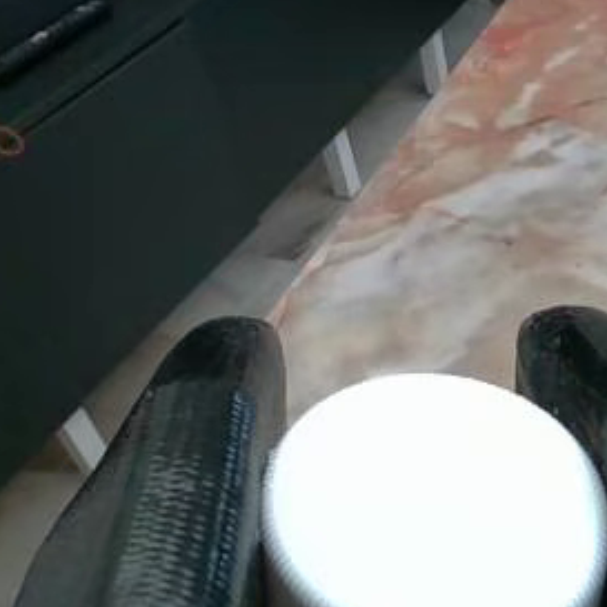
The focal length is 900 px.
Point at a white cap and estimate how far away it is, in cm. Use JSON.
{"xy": [439, 512], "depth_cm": 6.9}
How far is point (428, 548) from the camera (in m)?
0.066
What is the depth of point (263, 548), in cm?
6.7
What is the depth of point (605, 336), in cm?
8.7
